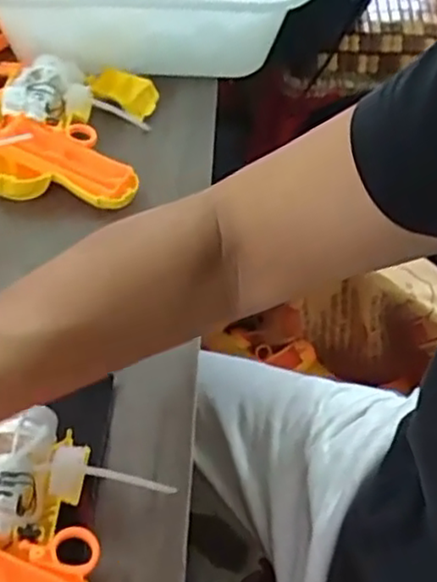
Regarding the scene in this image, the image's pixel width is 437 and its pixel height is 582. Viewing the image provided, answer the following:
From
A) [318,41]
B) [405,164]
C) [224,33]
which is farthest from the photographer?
[318,41]

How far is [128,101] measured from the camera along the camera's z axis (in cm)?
58.1

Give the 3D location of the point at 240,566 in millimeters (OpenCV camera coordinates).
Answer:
(30, 368, 874)

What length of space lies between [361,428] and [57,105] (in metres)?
0.350

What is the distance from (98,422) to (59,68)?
1.025ft

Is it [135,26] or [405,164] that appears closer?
[405,164]

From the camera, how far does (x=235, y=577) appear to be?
86.5 cm

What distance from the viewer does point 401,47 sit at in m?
1.155

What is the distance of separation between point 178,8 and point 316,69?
0.647 meters

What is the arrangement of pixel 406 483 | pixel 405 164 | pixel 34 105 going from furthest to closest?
pixel 34 105, pixel 406 483, pixel 405 164

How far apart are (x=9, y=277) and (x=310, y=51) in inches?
31.86

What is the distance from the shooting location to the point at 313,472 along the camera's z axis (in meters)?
0.507

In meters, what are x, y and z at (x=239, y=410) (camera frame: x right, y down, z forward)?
(0.018, 0.103, 0.572)

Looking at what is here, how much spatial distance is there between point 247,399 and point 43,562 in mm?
288

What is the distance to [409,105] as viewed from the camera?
0.920 ft

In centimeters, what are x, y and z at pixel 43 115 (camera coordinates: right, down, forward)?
(-13.6, -13.4, 53.1)

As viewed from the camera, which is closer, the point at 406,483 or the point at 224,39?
the point at 406,483

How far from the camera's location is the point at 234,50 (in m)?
0.604

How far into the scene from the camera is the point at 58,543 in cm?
32.2

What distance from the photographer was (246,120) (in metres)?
1.180

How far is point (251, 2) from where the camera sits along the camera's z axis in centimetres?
56.2

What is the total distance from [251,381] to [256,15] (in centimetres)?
30.3

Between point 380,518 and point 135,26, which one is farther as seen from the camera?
point 135,26
